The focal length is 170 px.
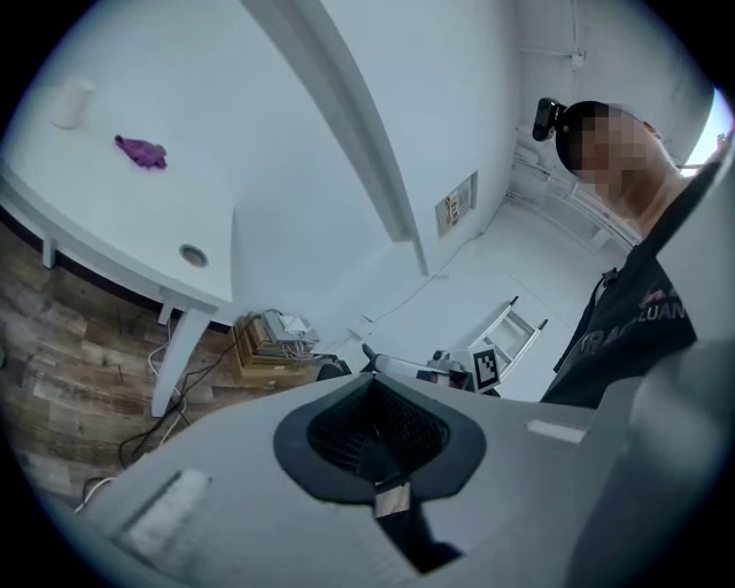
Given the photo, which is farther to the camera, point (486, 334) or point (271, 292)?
point (486, 334)

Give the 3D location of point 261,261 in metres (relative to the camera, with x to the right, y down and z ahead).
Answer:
(-0.572, -0.144, 0.828)

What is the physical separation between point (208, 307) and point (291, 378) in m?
1.019

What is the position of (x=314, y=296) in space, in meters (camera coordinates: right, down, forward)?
(-0.400, 0.061, 1.224)

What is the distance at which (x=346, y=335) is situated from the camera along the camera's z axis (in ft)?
5.569

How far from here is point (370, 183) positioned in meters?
0.889

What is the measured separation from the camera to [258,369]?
87.7 centimetres

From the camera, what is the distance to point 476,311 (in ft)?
5.040

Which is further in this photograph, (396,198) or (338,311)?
(338,311)

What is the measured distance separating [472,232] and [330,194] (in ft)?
5.328

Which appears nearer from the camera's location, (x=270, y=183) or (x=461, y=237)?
(x=270, y=183)

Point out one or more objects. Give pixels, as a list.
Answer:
- cloth (142, 151)

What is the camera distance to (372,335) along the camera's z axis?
5.886 ft

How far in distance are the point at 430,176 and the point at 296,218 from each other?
79.8 cm

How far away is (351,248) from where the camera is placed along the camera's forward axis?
1138mm

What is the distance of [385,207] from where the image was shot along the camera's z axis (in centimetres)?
105.9

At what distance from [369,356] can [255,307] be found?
76.3 centimetres

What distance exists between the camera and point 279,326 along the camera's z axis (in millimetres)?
952
